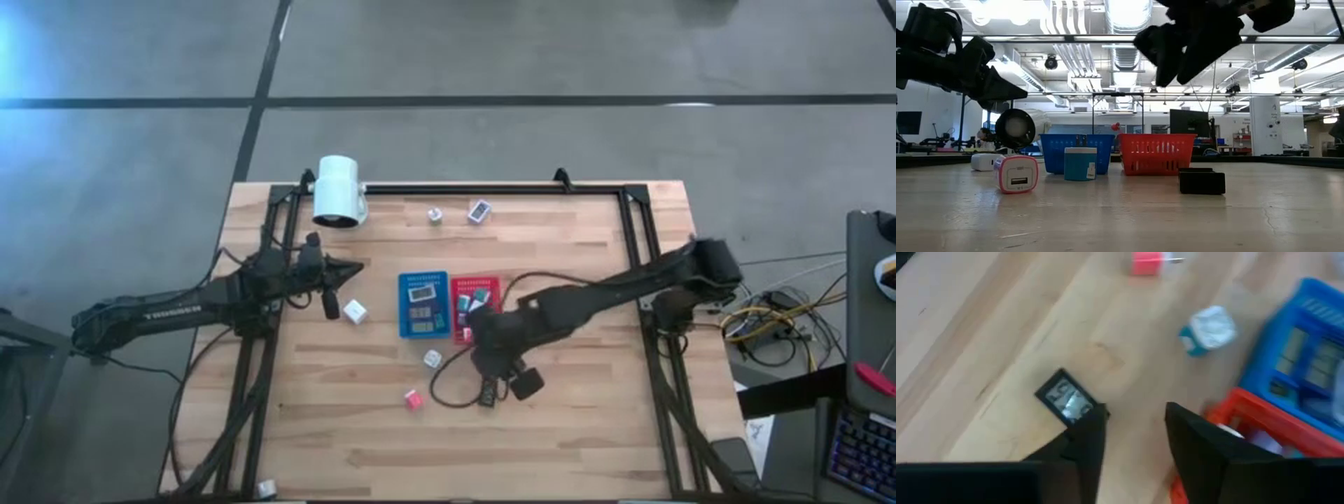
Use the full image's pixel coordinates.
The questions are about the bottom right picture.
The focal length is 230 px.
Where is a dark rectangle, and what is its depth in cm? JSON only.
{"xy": [1066, 400], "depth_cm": 20.6}
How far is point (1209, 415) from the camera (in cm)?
18.4
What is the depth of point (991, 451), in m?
0.210
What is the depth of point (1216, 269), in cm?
24.7
